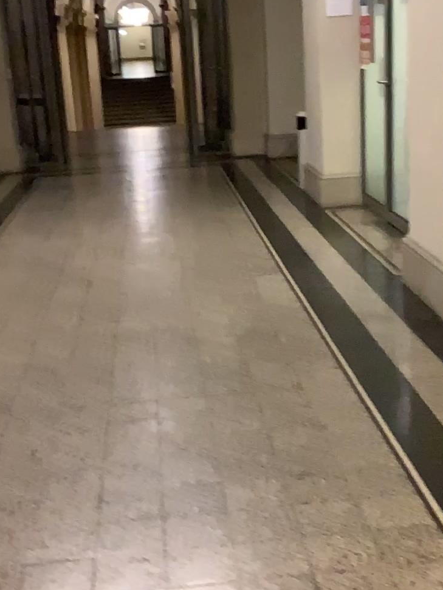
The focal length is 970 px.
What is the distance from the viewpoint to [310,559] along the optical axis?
271 centimetres

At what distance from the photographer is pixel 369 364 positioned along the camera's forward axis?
4.19 m

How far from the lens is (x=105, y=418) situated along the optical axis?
3.80 metres

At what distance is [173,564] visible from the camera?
8.94 feet

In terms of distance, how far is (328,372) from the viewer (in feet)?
13.6

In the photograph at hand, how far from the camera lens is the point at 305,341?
4554 millimetres

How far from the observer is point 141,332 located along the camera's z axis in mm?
4827

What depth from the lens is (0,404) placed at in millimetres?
3992
